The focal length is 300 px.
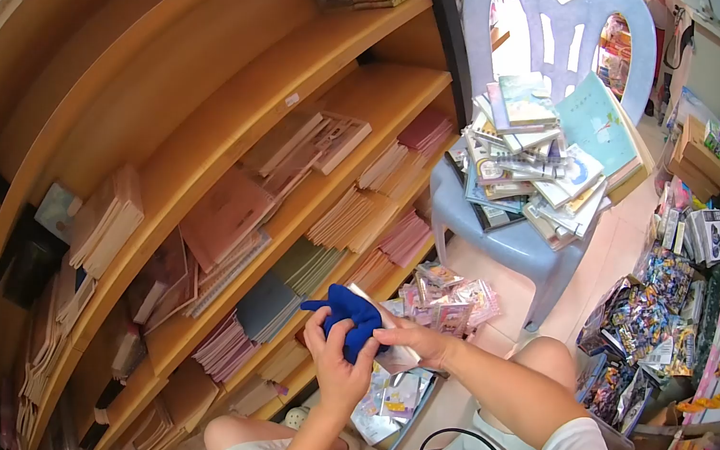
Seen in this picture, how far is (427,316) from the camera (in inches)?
30.60

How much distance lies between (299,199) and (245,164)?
160mm

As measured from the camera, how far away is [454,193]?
57.9 centimetres

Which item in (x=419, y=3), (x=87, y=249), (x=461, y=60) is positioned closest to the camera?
(x=87, y=249)

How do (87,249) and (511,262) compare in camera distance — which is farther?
(511,262)

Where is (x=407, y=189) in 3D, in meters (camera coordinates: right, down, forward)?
(0.120, -0.089, 0.724)

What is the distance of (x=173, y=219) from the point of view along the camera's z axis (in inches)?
12.97

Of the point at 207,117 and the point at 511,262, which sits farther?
the point at 511,262

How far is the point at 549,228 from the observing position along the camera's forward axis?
0.411m

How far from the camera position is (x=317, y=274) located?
673 mm

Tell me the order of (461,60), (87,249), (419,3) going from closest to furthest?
(87,249) < (419,3) < (461,60)

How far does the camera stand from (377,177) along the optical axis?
710 millimetres

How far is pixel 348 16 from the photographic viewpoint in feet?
1.680

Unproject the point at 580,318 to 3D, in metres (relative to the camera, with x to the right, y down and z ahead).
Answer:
(0.718, 0.305, 0.718)

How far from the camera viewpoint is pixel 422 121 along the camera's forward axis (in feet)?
2.524

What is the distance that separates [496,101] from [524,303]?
0.671 m

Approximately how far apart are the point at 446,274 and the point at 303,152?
54.1 cm

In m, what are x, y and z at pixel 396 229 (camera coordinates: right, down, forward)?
(0.110, 0.014, 0.875)

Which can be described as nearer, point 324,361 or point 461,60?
point 324,361

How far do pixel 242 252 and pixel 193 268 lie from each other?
0.116 m

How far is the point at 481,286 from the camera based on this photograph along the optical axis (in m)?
0.773

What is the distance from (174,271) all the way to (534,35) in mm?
920

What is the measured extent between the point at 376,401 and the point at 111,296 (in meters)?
0.718
